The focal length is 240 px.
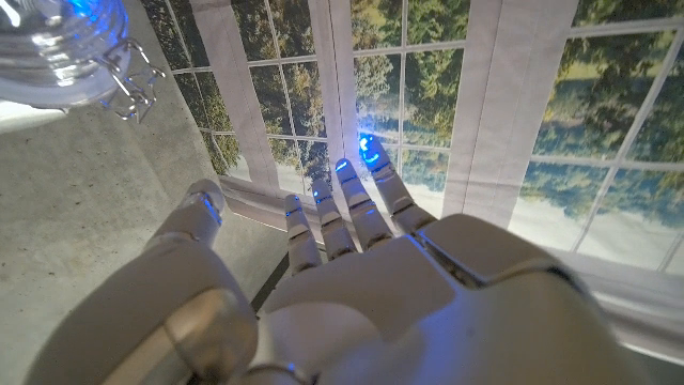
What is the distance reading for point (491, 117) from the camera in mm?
492

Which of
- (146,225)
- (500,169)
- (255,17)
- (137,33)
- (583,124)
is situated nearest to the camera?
(583,124)

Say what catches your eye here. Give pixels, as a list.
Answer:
- jar (59, 48)

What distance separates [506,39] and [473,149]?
193mm

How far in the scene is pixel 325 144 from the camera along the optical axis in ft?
2.362

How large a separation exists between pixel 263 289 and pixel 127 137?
1.132m

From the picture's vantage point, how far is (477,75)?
1.548ft

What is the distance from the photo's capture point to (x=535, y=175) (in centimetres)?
50.3

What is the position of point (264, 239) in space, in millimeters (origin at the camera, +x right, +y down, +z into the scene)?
(-470, 244, 1561)

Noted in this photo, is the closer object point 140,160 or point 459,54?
point 459,54

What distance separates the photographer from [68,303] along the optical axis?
73.6 centimetres

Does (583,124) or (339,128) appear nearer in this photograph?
(583,124)

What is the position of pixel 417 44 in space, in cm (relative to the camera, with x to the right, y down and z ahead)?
(16.6, -29.1, 49.3)

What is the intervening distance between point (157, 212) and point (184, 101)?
41.1 cm

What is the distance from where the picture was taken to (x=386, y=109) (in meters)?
0.585

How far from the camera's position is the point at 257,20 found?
0.626 m

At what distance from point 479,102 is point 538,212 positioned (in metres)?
0.265

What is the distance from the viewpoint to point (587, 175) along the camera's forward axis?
464 mm
